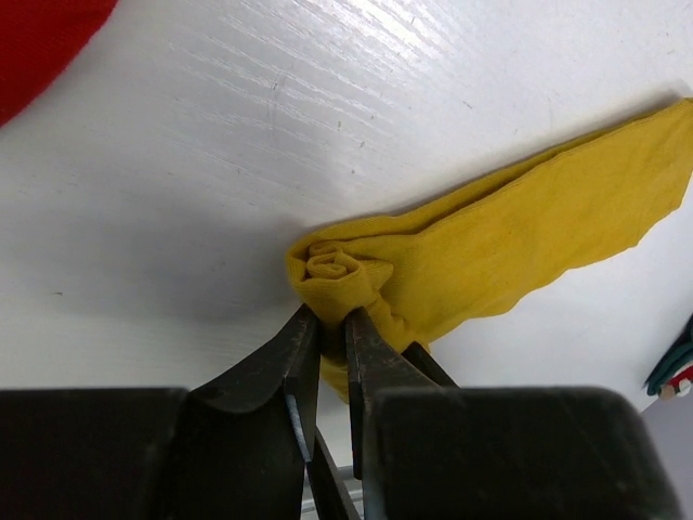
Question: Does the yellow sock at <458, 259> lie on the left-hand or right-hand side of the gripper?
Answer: right

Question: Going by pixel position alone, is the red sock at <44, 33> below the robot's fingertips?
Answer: no

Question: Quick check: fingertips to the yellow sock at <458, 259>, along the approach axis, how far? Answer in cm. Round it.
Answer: 3 centimeters

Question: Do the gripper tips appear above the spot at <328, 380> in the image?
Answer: yes

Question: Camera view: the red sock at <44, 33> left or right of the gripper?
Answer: left

